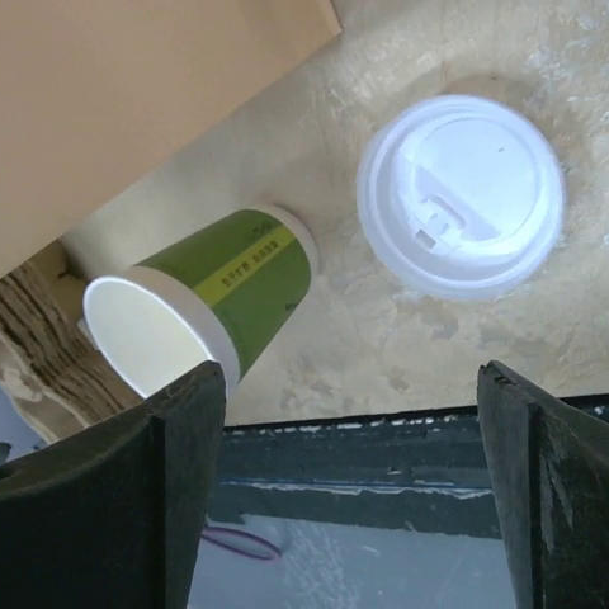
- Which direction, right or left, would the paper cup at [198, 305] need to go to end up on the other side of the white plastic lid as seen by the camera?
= right
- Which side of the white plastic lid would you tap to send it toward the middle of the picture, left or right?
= right
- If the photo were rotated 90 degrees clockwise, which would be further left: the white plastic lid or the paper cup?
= the paper cup
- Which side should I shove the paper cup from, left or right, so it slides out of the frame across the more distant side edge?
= left
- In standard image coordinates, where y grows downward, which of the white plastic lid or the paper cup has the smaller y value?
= the white plastic lid
